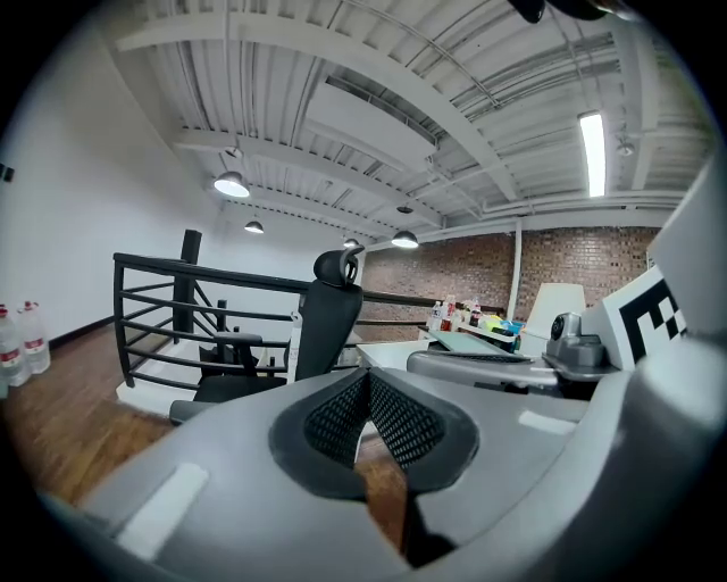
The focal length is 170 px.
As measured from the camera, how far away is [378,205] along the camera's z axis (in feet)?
13.757

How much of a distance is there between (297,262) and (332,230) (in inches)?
70.74

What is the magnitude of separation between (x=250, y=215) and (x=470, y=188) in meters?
6.069

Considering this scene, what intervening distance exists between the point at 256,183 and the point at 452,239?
506.2 centimetres

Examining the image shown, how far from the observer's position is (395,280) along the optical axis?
220.50 inches

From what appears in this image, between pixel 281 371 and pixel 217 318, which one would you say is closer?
pixel 281 371

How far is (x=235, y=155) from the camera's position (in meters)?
1.602

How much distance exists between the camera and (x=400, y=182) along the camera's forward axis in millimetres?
3014

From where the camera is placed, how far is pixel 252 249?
4.863 m

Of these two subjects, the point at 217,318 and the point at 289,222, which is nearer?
the point at 217,318

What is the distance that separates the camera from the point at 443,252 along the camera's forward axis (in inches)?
159.82

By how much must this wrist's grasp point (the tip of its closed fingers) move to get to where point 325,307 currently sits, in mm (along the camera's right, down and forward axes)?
(-162, 24, 543)

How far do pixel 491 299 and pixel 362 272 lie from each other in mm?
5449

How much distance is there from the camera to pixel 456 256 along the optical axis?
146.55 inches

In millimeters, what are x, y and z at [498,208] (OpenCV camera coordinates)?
(2420, -1440, 2496)

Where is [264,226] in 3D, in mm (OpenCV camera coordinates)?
(-3316, -2002, 4995)

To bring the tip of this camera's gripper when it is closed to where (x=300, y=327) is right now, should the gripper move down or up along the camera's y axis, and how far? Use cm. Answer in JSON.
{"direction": "down", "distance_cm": 4.9}

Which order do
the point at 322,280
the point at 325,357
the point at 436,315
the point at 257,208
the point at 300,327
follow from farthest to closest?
the point at 257,208, the point at 436,315, the point at 322,280, the point at 325,357, the point at 300,327

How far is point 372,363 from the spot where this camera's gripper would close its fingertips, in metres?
0.556

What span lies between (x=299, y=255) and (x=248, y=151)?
3.889m

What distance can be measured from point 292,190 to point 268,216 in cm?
182.5

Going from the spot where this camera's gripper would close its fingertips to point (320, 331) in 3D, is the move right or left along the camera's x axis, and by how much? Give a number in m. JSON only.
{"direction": "left", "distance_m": 0.166}

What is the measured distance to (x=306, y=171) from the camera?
8.026 ft

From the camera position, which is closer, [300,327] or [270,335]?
[300,327]

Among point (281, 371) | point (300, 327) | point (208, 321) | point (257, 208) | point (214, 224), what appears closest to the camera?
point (300, 327)

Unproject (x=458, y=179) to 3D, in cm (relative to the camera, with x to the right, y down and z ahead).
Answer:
(138.7, -161.7, 211.6)

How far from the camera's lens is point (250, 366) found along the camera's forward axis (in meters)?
0.771
